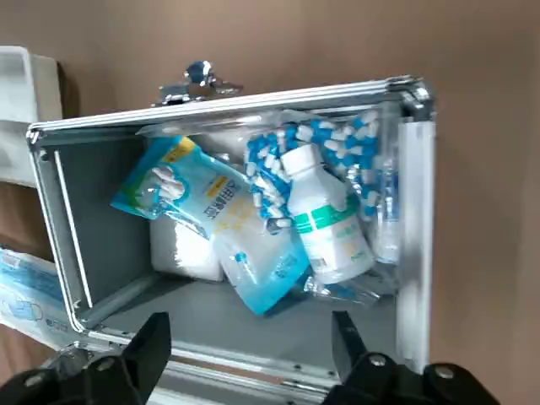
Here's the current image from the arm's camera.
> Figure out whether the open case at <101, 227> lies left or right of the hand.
left
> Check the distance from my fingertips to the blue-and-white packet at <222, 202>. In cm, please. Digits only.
12.9
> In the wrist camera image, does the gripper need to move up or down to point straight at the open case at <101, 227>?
up
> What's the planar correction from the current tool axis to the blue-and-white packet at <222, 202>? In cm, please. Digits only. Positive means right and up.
-3.2, 4.2
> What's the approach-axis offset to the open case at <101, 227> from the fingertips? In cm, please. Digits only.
11.5
